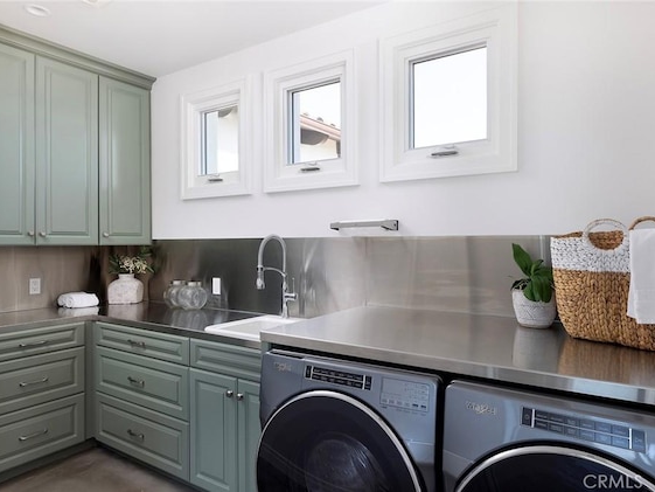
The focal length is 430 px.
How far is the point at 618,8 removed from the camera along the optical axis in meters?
1.65

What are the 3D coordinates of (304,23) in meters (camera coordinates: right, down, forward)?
(-0.13, -1.24, 2.39)

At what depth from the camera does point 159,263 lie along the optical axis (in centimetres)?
319

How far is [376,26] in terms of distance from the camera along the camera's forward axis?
221 cm

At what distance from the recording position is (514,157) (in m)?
1.85

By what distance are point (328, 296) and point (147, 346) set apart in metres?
1.03

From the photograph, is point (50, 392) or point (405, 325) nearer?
point (405, 325)

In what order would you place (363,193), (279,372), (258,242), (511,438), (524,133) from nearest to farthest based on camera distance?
(511,438) → (279,372) → (524,133) → (363,193) → (258,242)

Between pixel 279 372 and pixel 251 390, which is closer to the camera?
pixel 279 372

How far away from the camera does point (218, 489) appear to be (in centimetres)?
204

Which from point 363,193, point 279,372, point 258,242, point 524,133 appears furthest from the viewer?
point 258,242

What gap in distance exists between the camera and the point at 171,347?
7.34 ft

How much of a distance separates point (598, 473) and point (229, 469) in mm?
1592

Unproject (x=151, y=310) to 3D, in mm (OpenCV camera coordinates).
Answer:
(-1161, 424, 2827)

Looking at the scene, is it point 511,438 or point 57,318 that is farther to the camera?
point 57,318

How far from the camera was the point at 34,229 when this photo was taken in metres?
2.61

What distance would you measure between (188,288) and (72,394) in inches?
35.2

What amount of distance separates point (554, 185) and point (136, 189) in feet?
8.88

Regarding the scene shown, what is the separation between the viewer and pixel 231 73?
2772 mm

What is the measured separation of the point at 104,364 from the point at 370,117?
2.11 metres

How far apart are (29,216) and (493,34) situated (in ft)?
8.95

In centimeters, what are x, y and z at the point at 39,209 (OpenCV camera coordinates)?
(-175, -22, 262)

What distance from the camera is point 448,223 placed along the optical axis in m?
2.01
